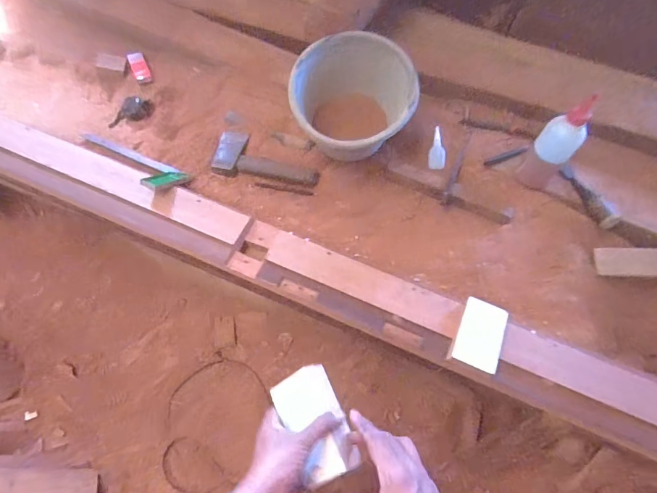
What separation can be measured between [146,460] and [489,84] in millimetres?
1575

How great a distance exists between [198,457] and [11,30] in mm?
1506

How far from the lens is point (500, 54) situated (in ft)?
3.860

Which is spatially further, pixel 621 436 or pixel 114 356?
pixel 114 356

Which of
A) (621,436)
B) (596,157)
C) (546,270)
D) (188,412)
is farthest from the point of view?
(188,412)

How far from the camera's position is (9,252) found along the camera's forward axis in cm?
167.1

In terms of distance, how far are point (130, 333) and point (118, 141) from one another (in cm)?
81.9

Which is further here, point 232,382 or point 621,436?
point 232,382

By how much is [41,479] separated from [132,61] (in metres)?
1.228

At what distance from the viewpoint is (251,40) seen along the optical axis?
112.4 cm

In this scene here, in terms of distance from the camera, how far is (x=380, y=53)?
86.2cm

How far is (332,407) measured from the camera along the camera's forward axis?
504 mm

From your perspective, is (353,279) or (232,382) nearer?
(353,279)

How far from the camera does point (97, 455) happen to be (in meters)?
1.340

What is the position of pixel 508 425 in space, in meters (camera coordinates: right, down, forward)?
(0.541, 0.538, 1.239)

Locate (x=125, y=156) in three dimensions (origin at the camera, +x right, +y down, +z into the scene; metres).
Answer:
(-0.477, -0.210, 0.968)

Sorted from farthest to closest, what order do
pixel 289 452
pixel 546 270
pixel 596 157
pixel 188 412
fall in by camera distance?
pixel 188 412 → pixel 596 157 → pixel 546 270 → pixel 289 452

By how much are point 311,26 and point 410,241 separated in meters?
0.602

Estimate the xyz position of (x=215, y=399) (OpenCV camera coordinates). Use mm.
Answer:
(-402, 545, 1464)

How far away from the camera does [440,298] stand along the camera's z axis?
0.767m

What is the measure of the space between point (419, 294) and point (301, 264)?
9.13 inches

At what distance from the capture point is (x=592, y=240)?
867mm

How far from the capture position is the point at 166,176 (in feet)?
3.054
